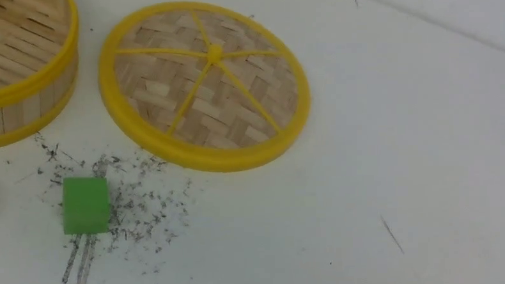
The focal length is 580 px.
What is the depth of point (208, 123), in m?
0.546
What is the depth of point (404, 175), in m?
0.595
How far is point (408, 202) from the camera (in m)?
0.575
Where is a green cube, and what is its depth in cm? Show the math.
Location: (84, 190)
Edge pixels: (86, 178), (86, 233)
Span in the image = 233 − 178 = 55 px
Physical span ≈ 4.6 cm
Distance = focal length × physical span ÷ span in the image = 580 × 4.6 ÷ 55 = 48.5 cm
